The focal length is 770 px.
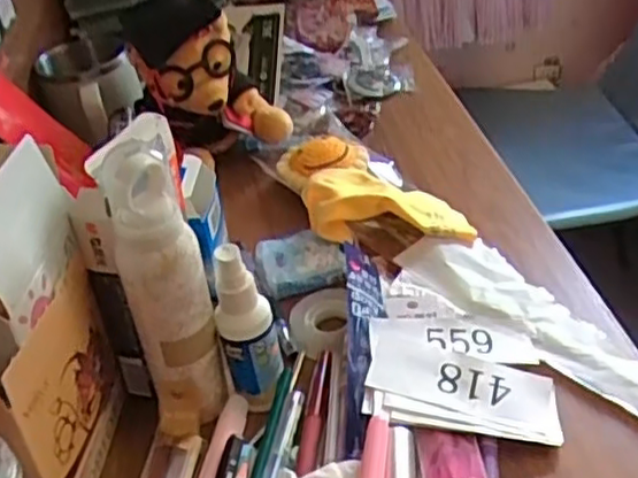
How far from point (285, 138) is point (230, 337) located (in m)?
0.35

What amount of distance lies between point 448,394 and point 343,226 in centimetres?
18.9

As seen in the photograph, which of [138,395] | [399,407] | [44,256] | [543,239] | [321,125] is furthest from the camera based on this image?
[321,125]

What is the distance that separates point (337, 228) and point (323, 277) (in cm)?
4.1

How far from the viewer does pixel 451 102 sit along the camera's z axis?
31.40 inches

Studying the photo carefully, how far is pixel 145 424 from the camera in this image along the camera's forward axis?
0.52 meters

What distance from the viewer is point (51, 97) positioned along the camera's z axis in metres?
0.78

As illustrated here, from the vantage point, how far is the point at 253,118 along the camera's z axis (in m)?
0.77

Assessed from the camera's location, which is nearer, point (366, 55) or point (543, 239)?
point (543, 239)

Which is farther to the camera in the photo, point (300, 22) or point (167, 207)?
point (300, 22)

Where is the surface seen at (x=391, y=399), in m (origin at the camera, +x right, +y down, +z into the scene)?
(0.042, 0.094, 0.451)

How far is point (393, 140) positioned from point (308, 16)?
0.898 ft

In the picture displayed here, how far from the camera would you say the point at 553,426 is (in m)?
0.44

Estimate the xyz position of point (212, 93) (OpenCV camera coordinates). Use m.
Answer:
(-0.095, -0.130, 0.694)

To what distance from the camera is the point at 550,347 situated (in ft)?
1.63

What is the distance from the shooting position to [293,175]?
69.9 cm

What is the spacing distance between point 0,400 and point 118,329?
12.5cm

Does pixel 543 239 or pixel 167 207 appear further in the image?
pixel 543 239

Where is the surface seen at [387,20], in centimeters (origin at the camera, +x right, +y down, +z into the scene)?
(9.4, -29.9, 105.0)

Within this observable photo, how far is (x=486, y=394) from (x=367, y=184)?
0.23m

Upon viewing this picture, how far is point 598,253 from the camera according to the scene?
1328 mm

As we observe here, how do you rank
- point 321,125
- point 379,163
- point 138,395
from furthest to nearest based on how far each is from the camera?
point 321,125
point 379,163
point 138,395

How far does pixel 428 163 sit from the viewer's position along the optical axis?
0.71 m
